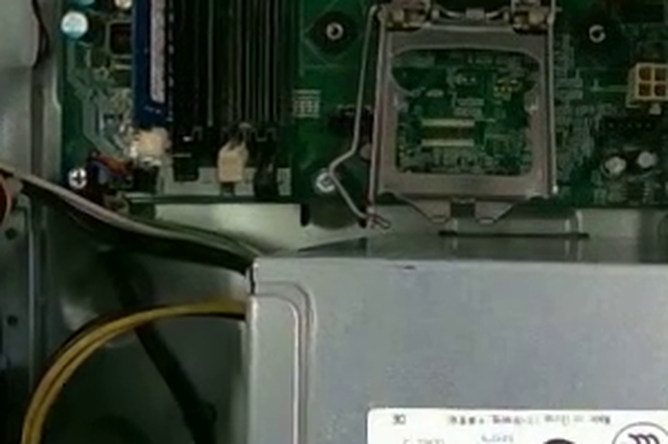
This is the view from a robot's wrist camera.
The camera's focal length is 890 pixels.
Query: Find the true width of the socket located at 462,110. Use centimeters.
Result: 5.0
